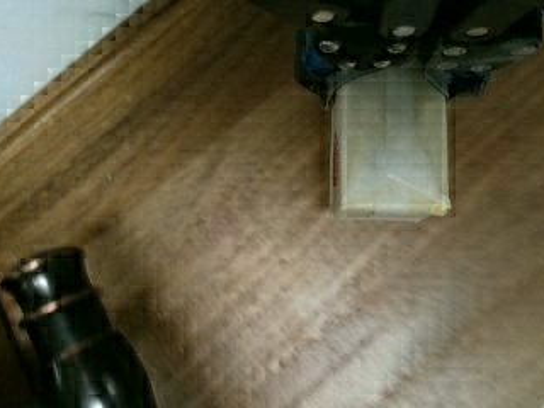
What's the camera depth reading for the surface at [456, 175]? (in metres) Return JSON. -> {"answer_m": 0.211}
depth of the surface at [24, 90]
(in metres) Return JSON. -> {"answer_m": 0.245}
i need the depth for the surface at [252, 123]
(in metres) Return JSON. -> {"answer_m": 0.221}
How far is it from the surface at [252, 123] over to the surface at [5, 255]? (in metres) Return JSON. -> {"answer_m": 0.117}
